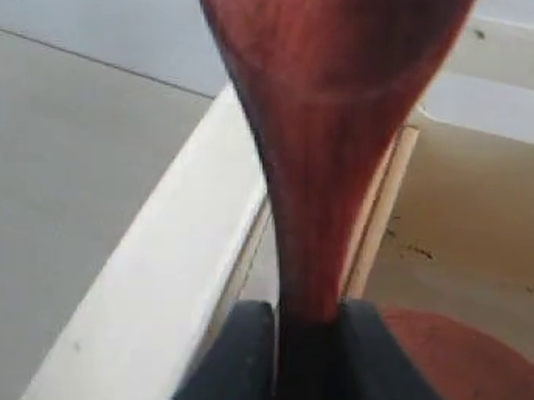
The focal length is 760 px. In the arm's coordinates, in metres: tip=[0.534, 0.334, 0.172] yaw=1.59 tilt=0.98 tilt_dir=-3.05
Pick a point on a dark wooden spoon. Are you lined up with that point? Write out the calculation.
Dark wooden spoon: pixel (334, 34)
Where the gripper would land, going straight down: (307, 358)
Gap right in the picture ≈ 0.006 m
Gap up in the picture ≈ 0.024 m
Picture right, in the arm's axes = (cos(yaw), sin(yaw)) = (cos(1.59), sin(1.59)) = (-0.019, 1.000)
Picture up, in the arm's axes = (-sin(yaw), cos(yaw)) = (-1.000, -0.019)
Move = gap right × picture right + gap up × picture up = 0.006 × (-0.019, 1.000) + 0.024 × (-1.000, -0.019) = (-0.024, 0.006) m
Goal = tip + move = (0.534, 0.334) + (-0.024, 0.006) = (0.510, 0.340) m
Distance to move = √((-0.024)² + 0.006²) = 0.025 m
Lined up (within 0.02 m)? 0.025 ≥ 0.02, so no
